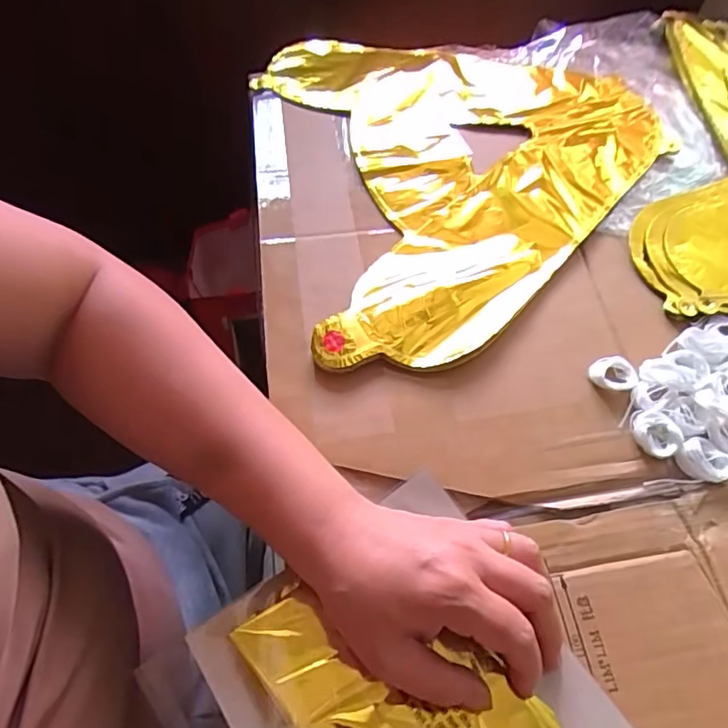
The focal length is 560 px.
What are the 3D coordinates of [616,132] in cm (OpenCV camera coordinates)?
(24.3, -22.3, 53.4)

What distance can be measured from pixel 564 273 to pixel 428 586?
0.276 m

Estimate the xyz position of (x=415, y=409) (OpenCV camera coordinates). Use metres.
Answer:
(0.035, 0.030, 0.379)

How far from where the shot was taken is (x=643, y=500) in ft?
1.132

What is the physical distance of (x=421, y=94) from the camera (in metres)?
0.551

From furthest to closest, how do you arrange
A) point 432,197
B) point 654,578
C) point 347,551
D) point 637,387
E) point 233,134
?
point 233,134 > point 432,197 > point 637,387 > point 654,578 > point 347,551

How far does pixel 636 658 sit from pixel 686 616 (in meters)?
0.039

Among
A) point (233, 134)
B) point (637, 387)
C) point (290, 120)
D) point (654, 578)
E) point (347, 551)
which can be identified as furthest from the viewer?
point (233, 134)

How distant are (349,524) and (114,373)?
15.3 centimetres

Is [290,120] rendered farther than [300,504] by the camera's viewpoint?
Yes

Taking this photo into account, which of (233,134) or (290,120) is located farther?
(233,134)

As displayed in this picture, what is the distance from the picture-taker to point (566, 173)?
1.625 ft

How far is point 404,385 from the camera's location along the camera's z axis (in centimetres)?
38.7

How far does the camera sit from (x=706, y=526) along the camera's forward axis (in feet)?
1.102

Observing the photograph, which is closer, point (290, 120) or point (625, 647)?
point (625, 647)

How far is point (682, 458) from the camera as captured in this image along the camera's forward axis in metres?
0.353

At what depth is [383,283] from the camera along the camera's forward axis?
42.8 centimetres

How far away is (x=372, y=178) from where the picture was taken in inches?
19.07

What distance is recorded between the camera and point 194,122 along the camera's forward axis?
796 millimetres

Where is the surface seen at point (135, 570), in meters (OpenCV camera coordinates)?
(-0.156, 0.142, 0.394)

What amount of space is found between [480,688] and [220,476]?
0.169 m

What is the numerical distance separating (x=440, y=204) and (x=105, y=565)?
14.32 inches

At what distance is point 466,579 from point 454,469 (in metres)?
0.098
